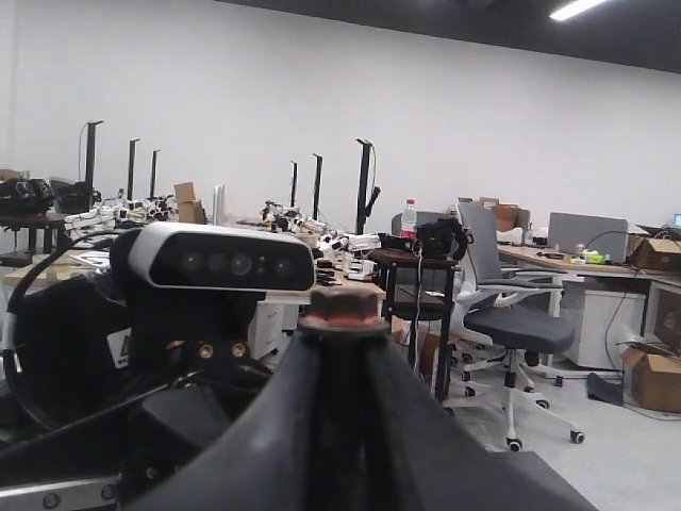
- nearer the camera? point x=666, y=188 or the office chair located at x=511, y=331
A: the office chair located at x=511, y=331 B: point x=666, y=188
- A
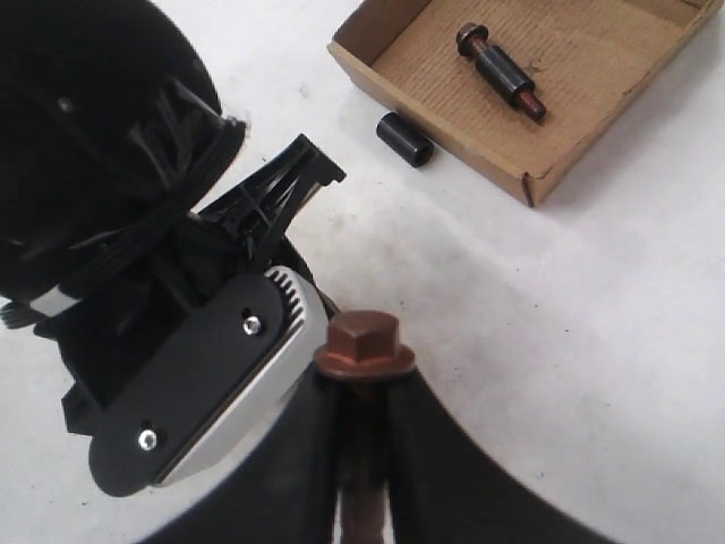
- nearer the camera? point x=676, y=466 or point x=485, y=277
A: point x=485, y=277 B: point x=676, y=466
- B
